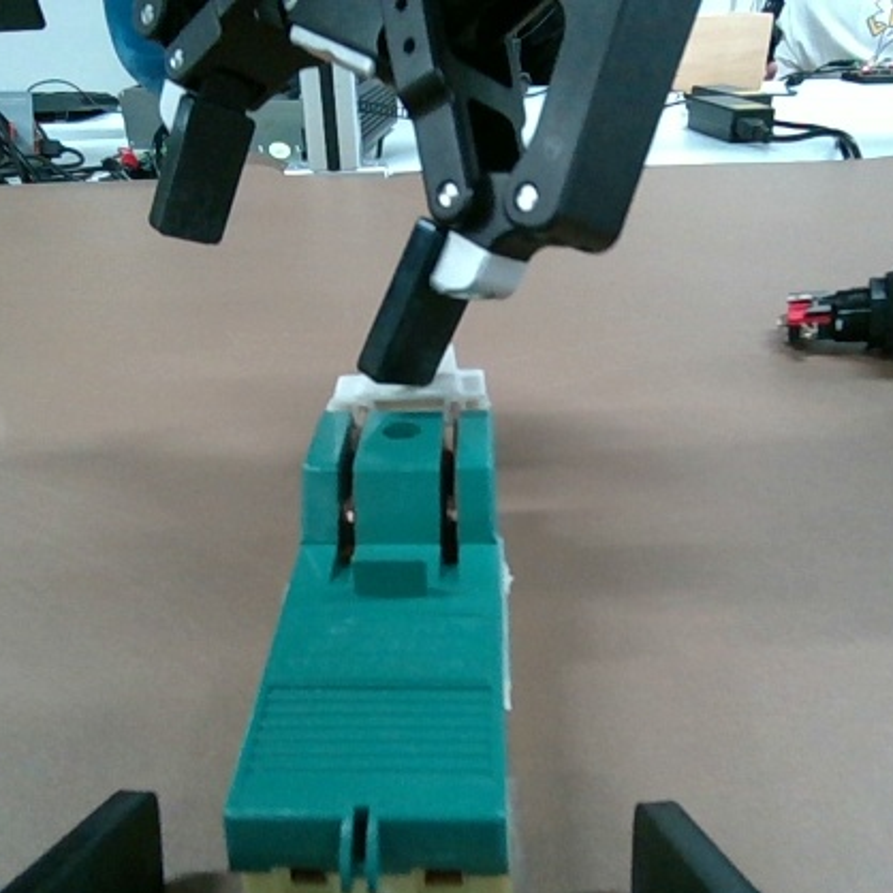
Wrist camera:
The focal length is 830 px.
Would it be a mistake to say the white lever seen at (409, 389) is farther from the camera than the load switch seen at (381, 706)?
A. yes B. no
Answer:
B.
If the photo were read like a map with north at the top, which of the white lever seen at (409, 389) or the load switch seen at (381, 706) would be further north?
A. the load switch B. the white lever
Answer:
B.
